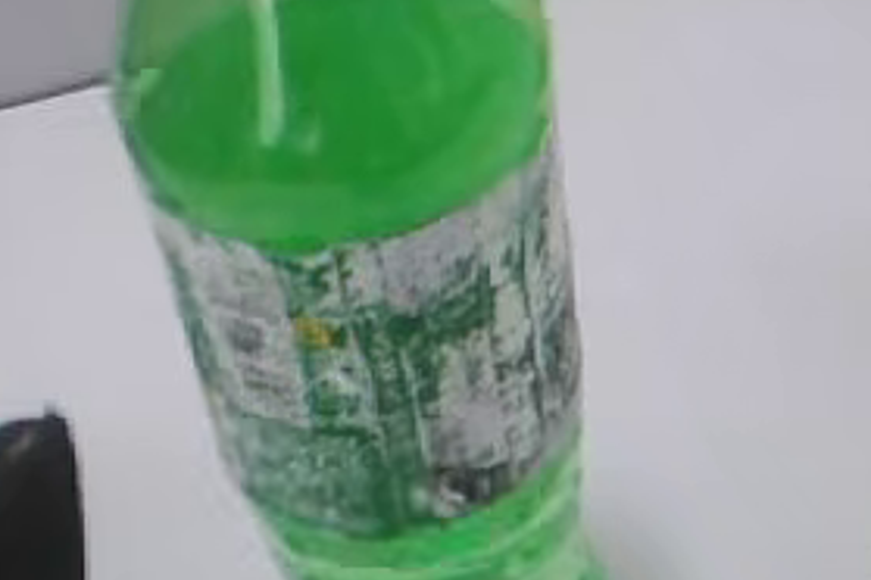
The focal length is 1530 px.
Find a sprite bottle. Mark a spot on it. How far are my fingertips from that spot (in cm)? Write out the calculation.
Where the fingertips would meet: at (476, 539), depth ~ 12.0 cm
Sprite bottle: at (351, 201), depth ~ 20.4 cm
Forward = object depth - fingertip depth = 20.4 - 12.0 = 8.4 cm
Right of the fingertips ~ -1.5 cm
Down from the fingertips ~ -2.2 cm
Distance = sqrt(forward**2 + right**2 + down**2) = sqrt(8.4**2 + (-1.5)**2 + (-2.2)**2) = 8.8 cm
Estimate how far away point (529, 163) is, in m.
0.22
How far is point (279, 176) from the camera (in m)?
0.20
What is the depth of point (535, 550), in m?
0.26
